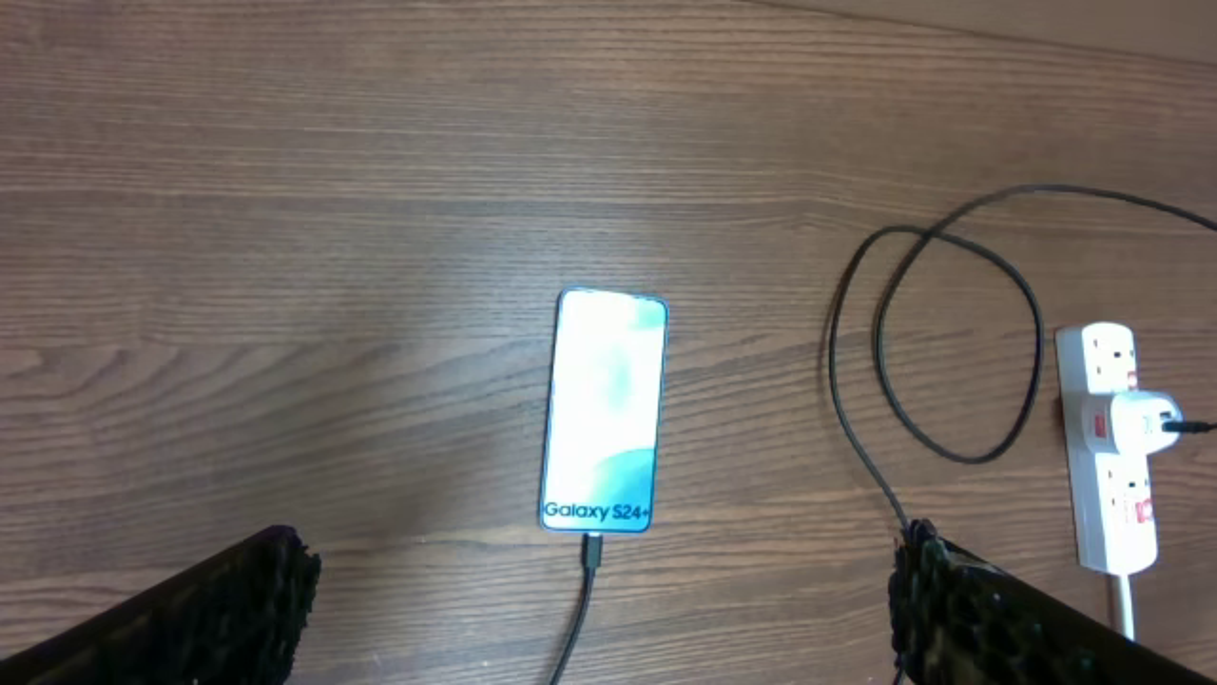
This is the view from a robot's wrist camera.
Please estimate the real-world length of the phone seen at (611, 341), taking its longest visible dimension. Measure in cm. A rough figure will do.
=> 16
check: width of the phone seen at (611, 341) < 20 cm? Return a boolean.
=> true
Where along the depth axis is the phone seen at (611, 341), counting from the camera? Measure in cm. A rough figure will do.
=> 42
